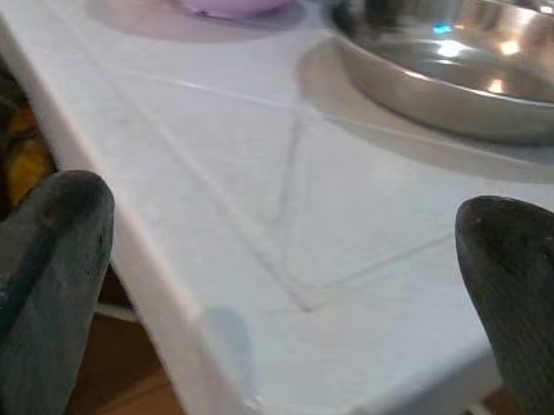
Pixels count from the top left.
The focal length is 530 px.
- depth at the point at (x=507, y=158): 0.23 m
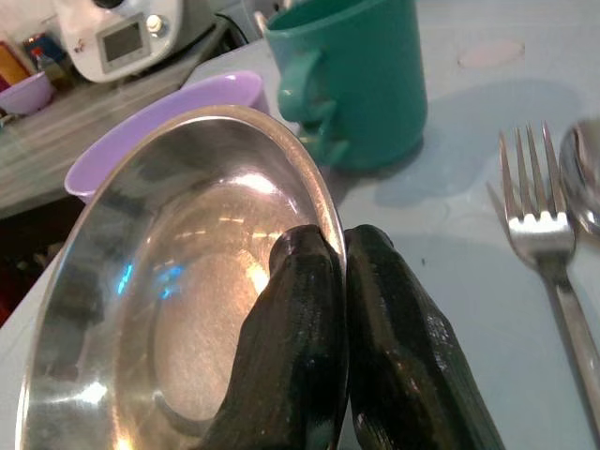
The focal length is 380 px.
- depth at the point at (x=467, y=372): 0.06 m
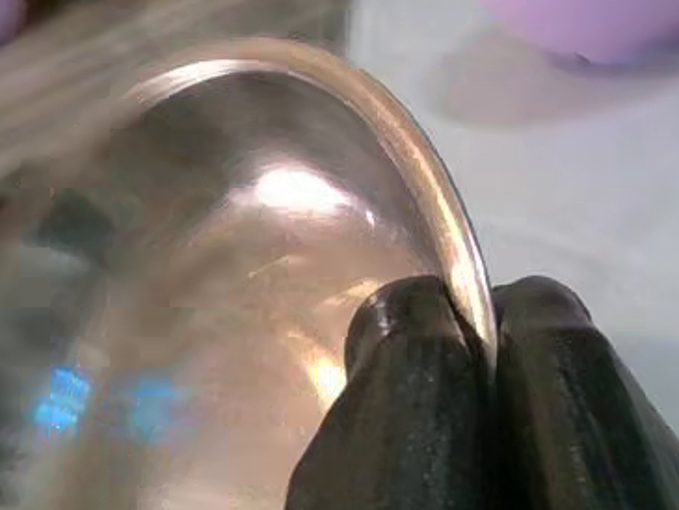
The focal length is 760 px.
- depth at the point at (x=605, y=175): 0.23 m
